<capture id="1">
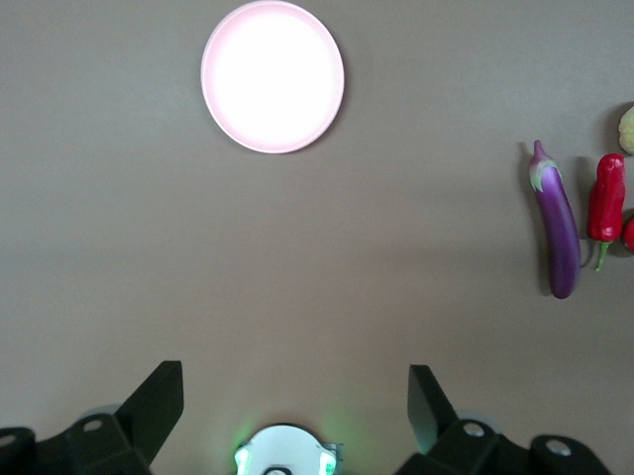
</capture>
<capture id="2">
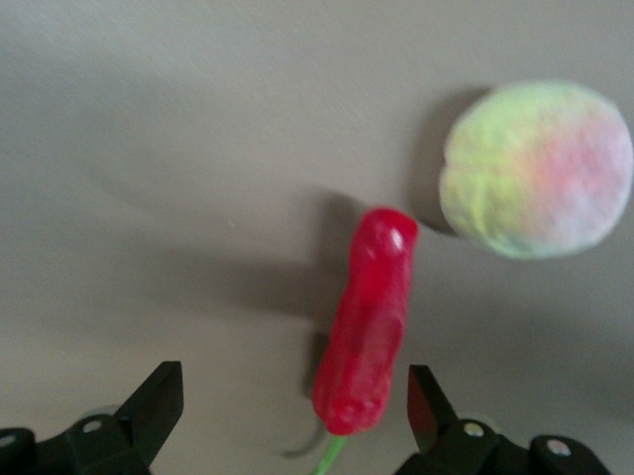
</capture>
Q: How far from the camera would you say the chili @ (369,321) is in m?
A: The chili @ (369,321) sits about 0.180 m away.
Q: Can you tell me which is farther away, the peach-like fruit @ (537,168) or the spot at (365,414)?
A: The spot at (365,414), I'd say.
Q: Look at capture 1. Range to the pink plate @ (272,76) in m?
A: Its depth is about 0.544 m.
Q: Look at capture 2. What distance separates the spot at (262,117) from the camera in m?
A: 0.189 m from the camera.
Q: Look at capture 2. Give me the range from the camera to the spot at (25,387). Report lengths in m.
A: Roughly 0.223 m.
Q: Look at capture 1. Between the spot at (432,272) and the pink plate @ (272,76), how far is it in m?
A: My estimate is 0.388 m.
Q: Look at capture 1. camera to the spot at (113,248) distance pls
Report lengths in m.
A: Looks like 0.636 m.
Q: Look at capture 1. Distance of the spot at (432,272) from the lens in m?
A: It's 0.622 m away.
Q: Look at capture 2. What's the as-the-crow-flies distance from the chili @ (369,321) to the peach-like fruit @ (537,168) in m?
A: Best guess: 0.095 m.
